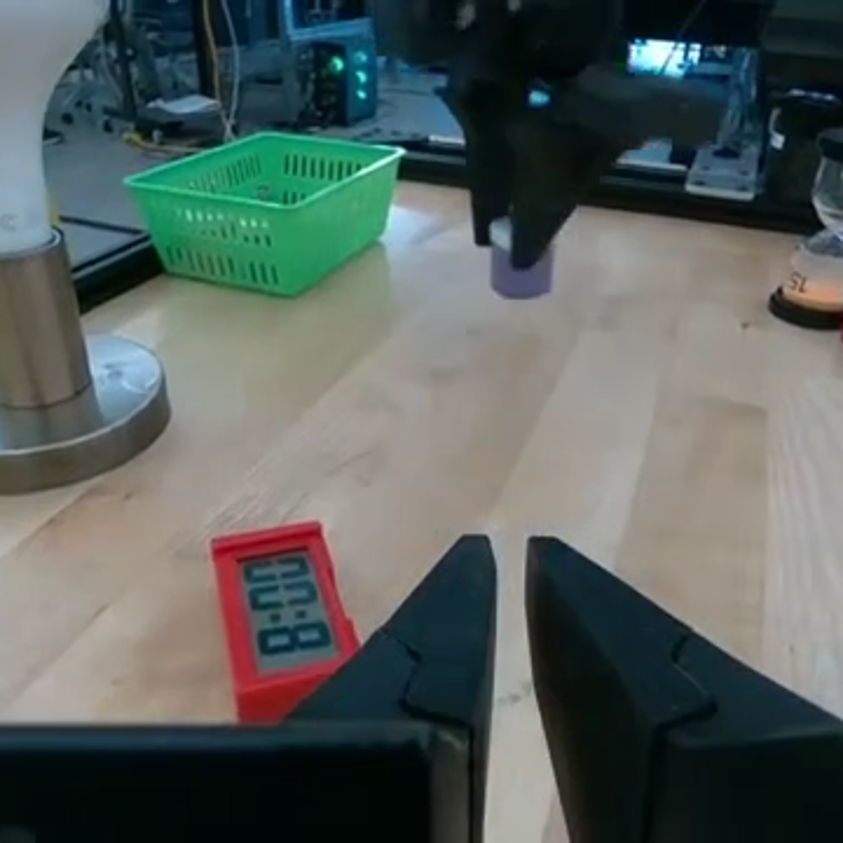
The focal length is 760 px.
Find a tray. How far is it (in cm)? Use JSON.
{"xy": [265, 209], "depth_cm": 39.5}
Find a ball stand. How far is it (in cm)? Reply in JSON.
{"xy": [31, 403], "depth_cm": 28.7}
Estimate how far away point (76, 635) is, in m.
0.219
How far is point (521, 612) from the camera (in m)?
0.233
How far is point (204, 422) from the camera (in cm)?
31.9
